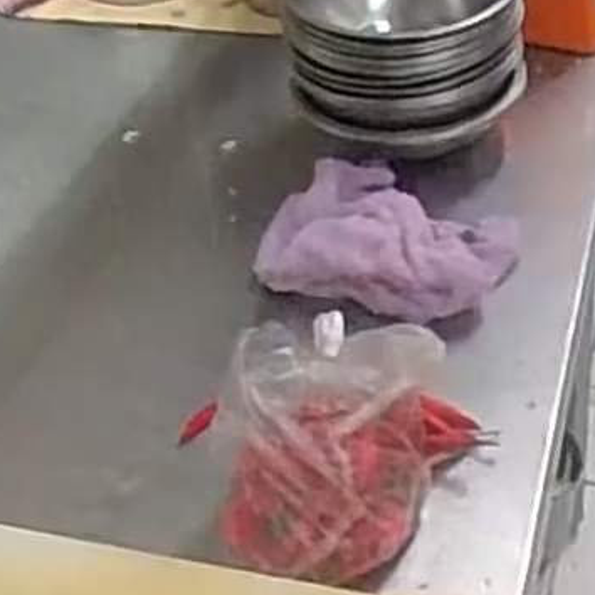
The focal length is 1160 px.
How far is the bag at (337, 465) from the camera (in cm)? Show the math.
Opposite edges: (222, 434), (488, 436)
Actual size ~ 13.6 cm
Size in pixels = sqrt((488 - 222)**2 + (436 - 434)**2) = 266 px
Distance from the camera = focal length * actual size / size in pixels = 1160 * 13.6 / 266 = 59.3 cm
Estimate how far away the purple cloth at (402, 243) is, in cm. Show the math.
Opposite edges: (272, 218), (511, 272)
Actual size ~ 16.6 cm
Size in pixels = sqrt((511 - 272)**2 + (272 - 218)**2) = 245 px
Distance from the camera = focal length * actual size / size in pixels = 1160 * 16.6 / 245 = 78.6 cm
